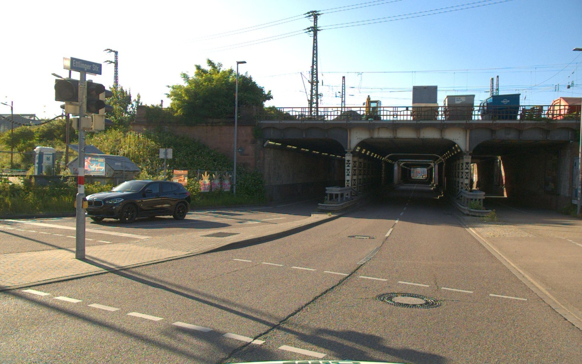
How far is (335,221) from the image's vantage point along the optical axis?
2116 cm

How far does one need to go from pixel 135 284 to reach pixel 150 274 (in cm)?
78

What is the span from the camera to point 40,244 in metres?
11.3

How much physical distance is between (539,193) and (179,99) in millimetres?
28586

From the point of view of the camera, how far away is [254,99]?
36264 millimetres

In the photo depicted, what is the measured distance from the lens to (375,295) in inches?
272

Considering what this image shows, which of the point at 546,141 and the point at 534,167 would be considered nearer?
the point at 546,141

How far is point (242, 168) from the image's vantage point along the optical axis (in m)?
34.6

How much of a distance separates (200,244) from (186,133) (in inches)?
1025

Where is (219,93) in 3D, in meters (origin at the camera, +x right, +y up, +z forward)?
(-5.55, 5.94, 35.85)

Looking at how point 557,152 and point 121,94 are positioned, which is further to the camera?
point 121,94

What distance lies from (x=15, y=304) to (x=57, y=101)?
3.99 metres

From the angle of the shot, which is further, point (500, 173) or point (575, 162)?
point (500, 173)

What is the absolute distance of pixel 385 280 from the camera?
799 centimetres

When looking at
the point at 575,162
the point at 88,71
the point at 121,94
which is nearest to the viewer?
the point at 88,71

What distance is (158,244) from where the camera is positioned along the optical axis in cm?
1136

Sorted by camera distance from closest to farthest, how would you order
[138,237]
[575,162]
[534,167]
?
[138,237] → [575,162] → [534,167]

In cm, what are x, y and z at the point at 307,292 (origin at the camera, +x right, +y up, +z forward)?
(17, -155, 702)

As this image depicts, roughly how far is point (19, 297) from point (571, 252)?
38.8ft

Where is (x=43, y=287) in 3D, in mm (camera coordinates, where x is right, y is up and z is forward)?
(-3560, -1461, 6914)

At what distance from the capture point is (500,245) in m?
13.6

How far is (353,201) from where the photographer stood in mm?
32963

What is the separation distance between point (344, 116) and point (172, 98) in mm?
15331
